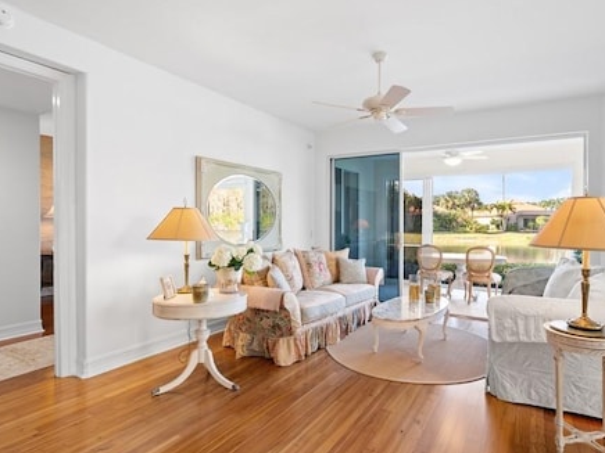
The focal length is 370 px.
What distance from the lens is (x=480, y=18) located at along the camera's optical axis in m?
2.60

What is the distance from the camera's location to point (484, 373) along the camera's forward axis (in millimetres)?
3036

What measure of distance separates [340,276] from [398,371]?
1867 millimetres

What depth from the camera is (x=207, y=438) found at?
231cm

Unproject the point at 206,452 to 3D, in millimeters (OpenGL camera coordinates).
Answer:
(-530, -1289, -2174)

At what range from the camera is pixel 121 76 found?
3.57m

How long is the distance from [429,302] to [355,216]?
2507 millimetres

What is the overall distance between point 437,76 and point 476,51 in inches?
23.9

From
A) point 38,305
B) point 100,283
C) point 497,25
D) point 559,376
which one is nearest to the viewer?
point 559,376

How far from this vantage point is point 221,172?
454 centimetres

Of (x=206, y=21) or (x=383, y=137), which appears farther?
(x=383, y=137)

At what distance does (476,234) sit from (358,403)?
656cm

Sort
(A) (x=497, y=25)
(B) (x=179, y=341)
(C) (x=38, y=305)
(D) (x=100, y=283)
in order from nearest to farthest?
(A) (x=497, y=25) < (D) (x=100, y=283) < (B) (x=179, y=341) < (C) (x=38, y=305)

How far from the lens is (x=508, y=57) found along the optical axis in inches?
126

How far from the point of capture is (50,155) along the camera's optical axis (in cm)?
570

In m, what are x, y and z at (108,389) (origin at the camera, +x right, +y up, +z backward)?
(-1.47, -1.27, -3.06)

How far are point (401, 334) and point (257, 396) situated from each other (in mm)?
2017

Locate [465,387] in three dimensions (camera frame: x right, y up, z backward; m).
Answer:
(1.32, -1.29, -2.79)

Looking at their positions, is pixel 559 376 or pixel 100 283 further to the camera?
pixel 100 283

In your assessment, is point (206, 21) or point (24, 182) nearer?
point (206, 21)

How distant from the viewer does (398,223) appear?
556 cm

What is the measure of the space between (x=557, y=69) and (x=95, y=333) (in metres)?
4.97

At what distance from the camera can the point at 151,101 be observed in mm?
3834
